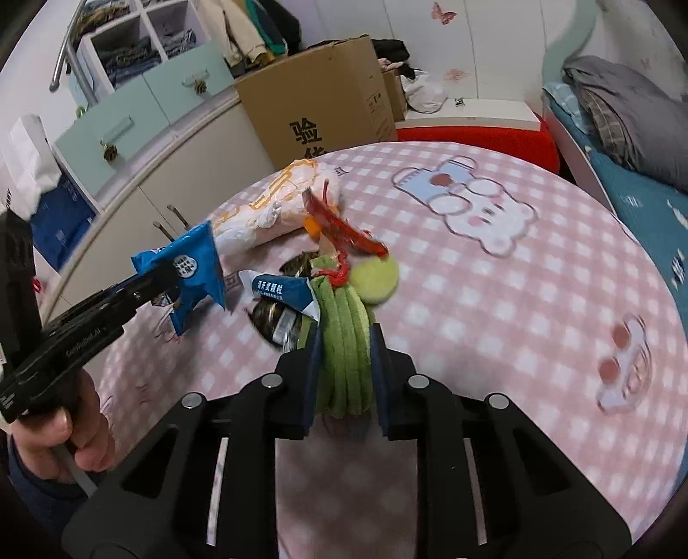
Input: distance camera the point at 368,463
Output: 4.2 inches
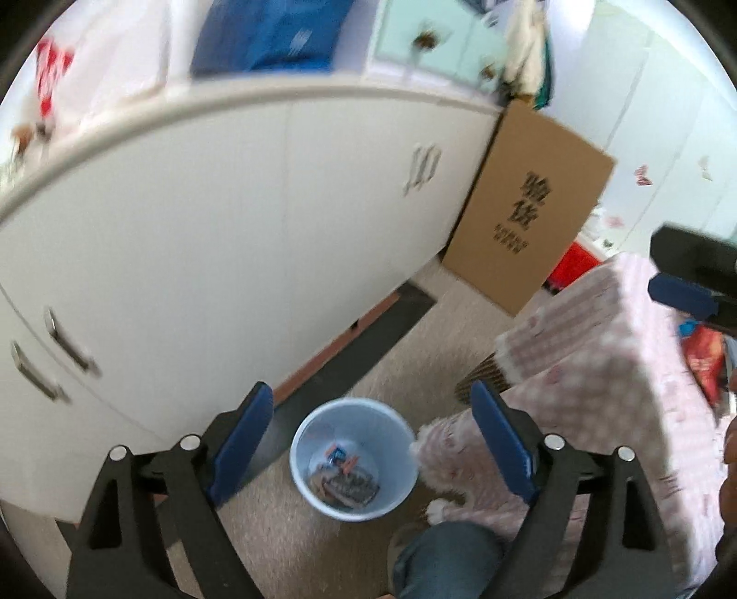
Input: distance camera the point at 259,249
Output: 15.4 inches
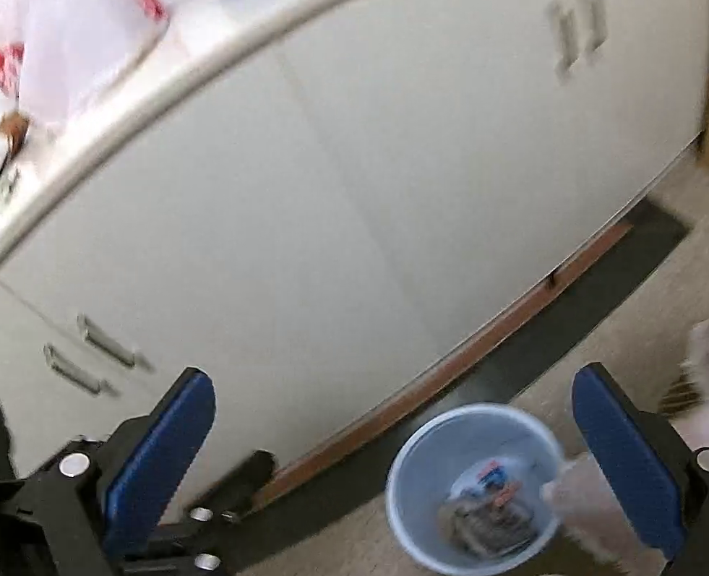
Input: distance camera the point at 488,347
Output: 35.9 inches
